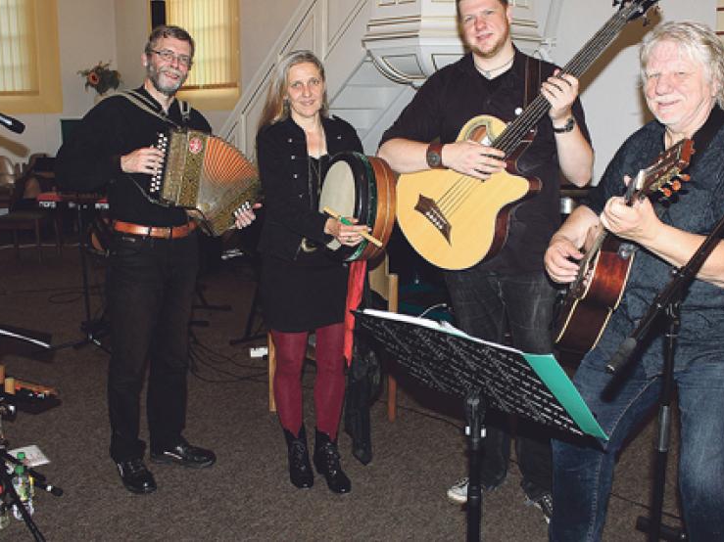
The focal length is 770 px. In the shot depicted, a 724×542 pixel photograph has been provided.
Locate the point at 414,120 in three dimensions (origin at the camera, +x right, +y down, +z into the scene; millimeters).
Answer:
(210, -595, 3055)

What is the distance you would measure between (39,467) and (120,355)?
0.82 m

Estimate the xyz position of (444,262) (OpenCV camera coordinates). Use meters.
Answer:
(0.31, -0.03, 2.94)

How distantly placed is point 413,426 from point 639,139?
224cm

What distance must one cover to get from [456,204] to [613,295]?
2.86 feet

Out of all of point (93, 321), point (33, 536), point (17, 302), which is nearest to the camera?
point (33, 536)

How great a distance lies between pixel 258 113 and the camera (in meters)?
7.26

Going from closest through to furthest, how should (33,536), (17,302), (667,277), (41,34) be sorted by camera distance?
(667,277) < (33,536) < (17,302) < (41,34)

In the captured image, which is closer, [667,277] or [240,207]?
[667,277]

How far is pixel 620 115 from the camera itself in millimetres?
5491

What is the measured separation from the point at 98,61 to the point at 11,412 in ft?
31.2

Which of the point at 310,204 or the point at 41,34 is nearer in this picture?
the point at 310,204

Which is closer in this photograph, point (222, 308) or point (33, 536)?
point (33, 536)

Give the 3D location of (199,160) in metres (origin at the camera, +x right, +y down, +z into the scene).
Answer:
(-0.65, -0.44, 3.11)

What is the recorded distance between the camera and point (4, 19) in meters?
10.6

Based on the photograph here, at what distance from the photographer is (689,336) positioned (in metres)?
2.01

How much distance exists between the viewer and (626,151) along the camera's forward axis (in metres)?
2.27

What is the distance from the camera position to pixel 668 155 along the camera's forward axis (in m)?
1.82

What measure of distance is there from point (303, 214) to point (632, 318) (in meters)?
1.38

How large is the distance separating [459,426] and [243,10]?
7311 millimetres

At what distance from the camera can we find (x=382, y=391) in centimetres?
442

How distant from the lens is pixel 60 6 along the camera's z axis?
11024 millimetres

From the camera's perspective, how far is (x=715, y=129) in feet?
6.43
